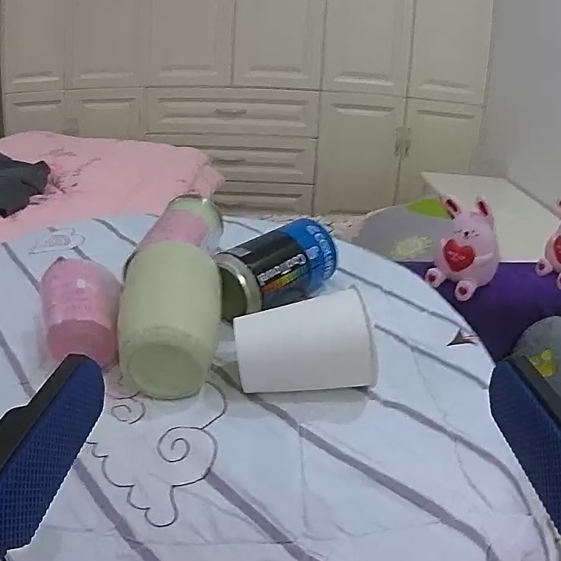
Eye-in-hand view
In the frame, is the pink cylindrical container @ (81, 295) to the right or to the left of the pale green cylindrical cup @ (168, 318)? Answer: Left.
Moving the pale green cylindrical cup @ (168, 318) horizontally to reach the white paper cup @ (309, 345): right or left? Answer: Right.
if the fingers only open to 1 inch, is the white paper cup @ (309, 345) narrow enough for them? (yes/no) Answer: No.
